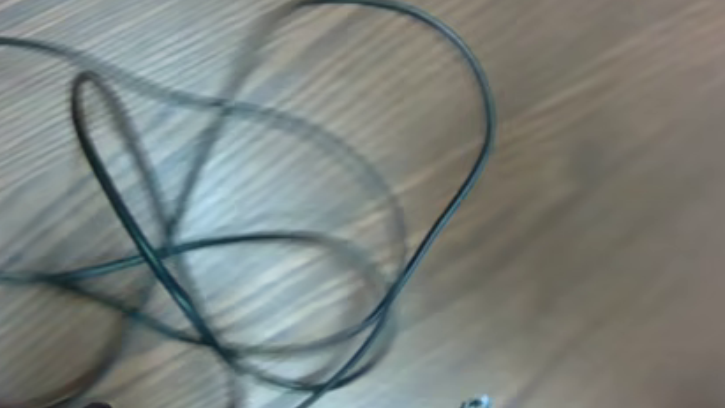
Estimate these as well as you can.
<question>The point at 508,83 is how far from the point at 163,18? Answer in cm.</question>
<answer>It's about 24.4 centimeters.</answer>
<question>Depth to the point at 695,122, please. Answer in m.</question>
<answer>That's 0.489 meters.</answer>
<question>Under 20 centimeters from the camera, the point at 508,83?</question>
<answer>No.</answer>
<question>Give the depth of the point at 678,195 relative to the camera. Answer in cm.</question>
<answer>Approximately 47.8 centimeters.</answer>
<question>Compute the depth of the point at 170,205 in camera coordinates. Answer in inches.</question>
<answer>The depth is 13.5 inches.</answer>
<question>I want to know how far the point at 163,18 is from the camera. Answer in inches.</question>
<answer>It's roughly 13.8 inches from the lens.</answer>
